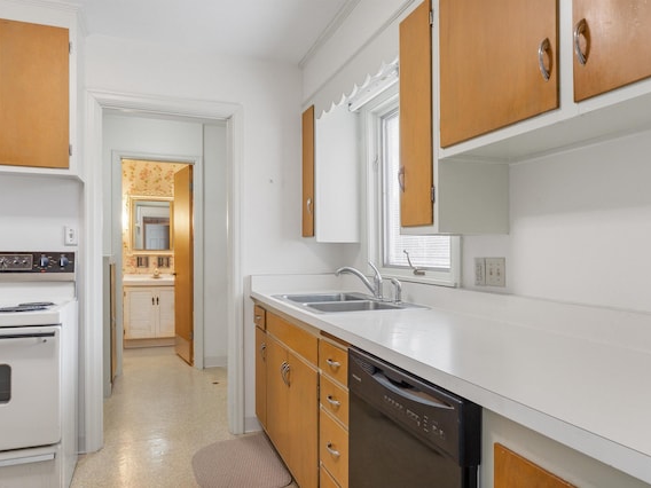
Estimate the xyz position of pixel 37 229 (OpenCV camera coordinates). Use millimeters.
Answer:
(-1627, -81, 2582)

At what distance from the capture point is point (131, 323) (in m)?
5.32

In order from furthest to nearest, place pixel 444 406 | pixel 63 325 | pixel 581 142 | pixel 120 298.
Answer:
pixel 120 298
pixel 63 325
pixel 581 142
pixel 444 406

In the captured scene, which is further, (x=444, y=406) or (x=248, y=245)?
(x=248, y=245)

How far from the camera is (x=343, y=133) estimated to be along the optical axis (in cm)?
293

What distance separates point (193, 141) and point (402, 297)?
3.04 metres

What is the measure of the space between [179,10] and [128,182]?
12.3 feet

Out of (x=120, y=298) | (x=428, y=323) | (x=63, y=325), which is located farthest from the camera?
(x=120, y=298)

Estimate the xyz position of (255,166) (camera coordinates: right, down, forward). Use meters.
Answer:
(-0.46, -0.51, 3.02)

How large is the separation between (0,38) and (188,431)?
243 cm

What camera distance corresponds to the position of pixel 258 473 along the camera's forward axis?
2377 mm

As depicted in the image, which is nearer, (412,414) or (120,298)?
(412,414)

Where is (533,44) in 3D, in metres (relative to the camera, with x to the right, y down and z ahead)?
(0.53, -0.51, 1.17)

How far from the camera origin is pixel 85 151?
264 centimetres

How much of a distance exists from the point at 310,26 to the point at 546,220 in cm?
177

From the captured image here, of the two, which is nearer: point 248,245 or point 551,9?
point 551,9

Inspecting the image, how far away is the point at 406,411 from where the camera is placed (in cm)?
114

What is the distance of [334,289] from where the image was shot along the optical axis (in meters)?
3.08

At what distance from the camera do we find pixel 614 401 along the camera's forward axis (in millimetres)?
803

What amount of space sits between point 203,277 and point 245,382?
176 centimetres

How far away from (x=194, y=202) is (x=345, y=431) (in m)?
3.38

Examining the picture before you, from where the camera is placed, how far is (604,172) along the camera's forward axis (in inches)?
52.3

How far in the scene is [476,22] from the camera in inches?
53.9
